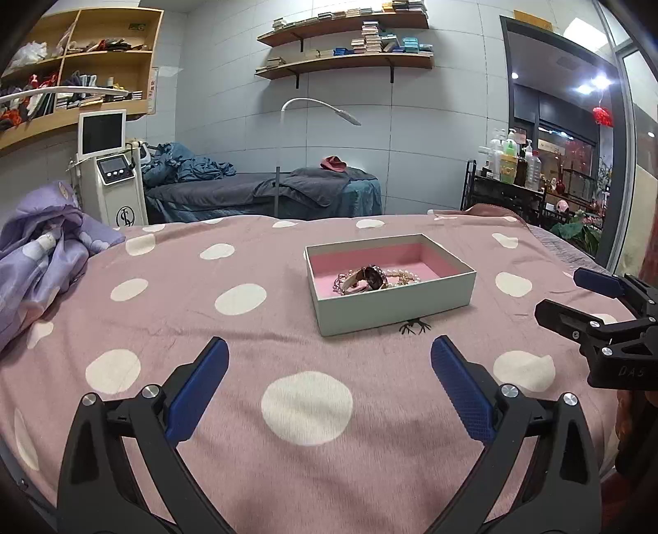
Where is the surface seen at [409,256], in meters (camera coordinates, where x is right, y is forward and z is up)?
(0.138, 0.414, 0.014)

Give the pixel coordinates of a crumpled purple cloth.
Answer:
(37, 263)

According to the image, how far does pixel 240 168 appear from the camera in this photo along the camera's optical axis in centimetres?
194.8

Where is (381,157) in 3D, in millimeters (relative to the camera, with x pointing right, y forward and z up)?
(328, 1460, 674)

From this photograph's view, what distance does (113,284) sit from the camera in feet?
1.03

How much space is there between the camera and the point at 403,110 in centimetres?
127.3

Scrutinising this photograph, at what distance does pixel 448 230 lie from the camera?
523mm

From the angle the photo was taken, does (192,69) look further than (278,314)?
Yes

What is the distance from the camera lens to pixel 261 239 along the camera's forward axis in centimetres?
51.2

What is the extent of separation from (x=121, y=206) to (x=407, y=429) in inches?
60.26

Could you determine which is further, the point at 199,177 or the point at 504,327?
the point at 199,177

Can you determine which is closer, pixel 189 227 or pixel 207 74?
pixel 189 227

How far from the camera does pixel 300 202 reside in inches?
39.42

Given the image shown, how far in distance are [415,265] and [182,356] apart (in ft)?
1.18

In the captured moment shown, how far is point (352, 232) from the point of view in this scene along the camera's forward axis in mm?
542

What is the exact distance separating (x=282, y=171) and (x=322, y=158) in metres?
0.35

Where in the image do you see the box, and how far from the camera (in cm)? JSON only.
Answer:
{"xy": [391, 306], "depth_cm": 26.4}

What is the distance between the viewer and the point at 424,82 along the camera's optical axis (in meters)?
1.14

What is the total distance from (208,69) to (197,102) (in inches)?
14.32
